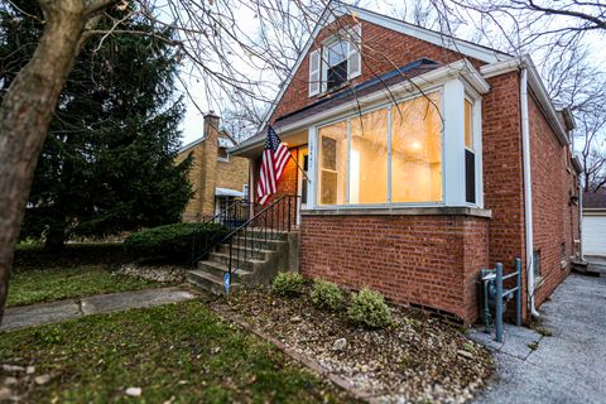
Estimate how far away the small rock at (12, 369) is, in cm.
245.8
